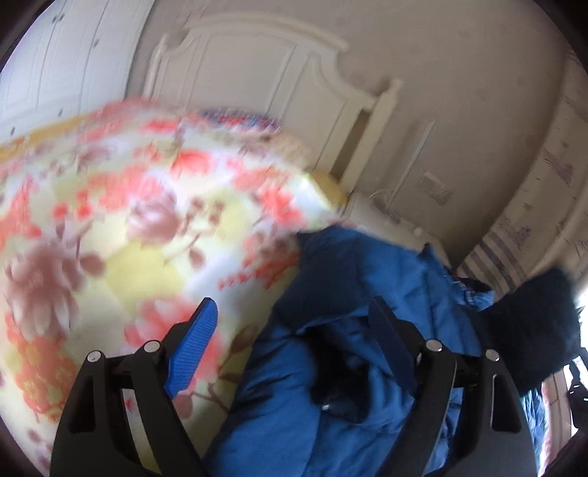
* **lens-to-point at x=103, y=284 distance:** 11.5 centimetres.
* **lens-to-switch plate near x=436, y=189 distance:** 89.8 centimetres.
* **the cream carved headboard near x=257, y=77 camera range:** 89.0 centimetres.
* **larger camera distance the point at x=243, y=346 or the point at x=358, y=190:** The point at x=358, y=190.
